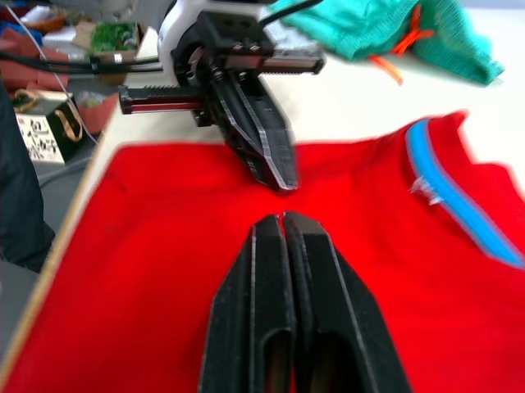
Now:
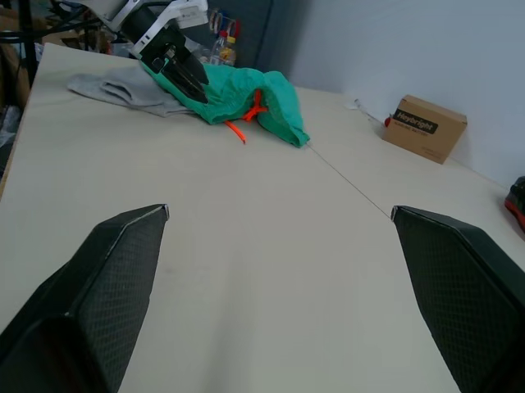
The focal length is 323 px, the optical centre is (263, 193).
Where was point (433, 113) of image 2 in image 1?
out of view
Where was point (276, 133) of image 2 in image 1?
[446, 66]
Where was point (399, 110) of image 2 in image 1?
out of view
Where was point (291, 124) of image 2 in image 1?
[475, 48]
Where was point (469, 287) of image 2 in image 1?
on the gripper
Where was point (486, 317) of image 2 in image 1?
on the gripper
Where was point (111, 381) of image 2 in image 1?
on the gripper
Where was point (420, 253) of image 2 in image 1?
on the gripper
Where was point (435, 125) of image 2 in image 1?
out of view
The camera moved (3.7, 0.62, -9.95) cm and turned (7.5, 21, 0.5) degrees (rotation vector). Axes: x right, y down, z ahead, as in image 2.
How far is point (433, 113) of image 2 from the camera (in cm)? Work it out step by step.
In image 1: out of view, so can't triangulate
Estimated depth ≈ 64.1 cm
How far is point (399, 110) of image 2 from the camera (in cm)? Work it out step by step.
In image 1: out of view, so can't triangulate
Estimated depth ≈ 66.8 cm
